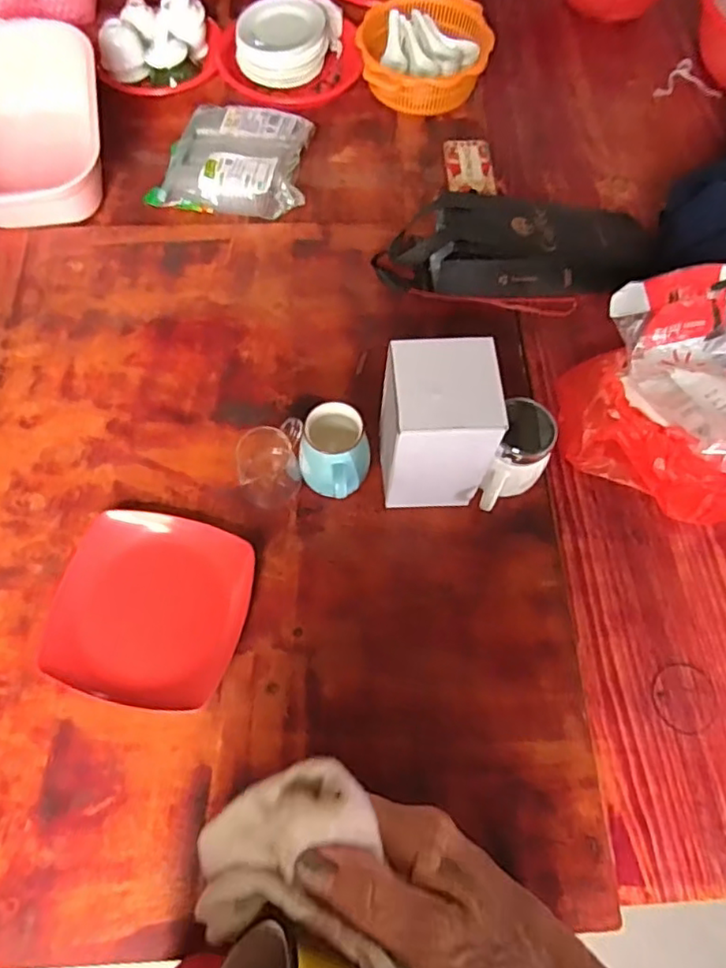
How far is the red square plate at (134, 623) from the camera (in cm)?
69.3
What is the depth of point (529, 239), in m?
0.818
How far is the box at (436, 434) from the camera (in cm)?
68.6
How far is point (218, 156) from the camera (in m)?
0.924
